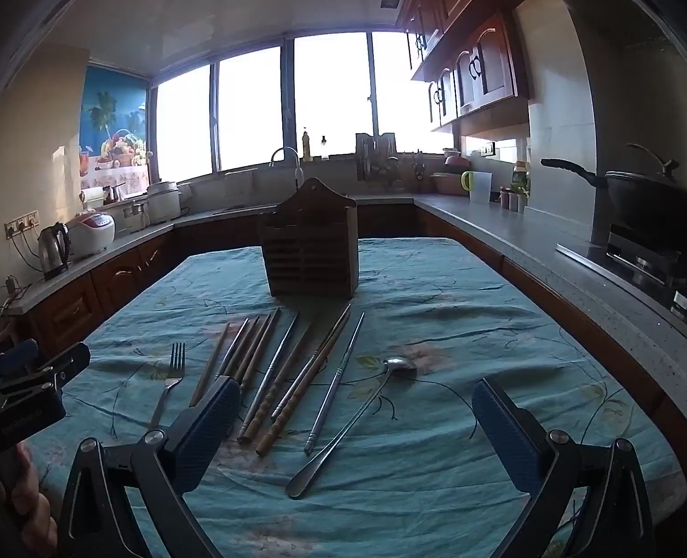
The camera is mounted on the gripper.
Relative to the camera, pixel (x=290, y=506) sits at a depth of 5.2 inches.
Pixel (x=568, y=187) is at a depth of 22.7 inches.
Seen from the camera, pixel (x=352, y=170) lies at a depth of 70.6 inches.
The camera sees pixel (x=444, y=372) at a depth of 9.7 inches.
When pixel (x=472, y=385) and pixel (x=479, y=503) are compared by camera distance, the farther is pixel (x=472, y=385).
The camera is separated from pixel (x=197, y=142) by 75.5 inches.
In the real scene, pixel (x=197, y=142) and pixel (x=290, y=506) are separated by 99.9 inches, point to point.
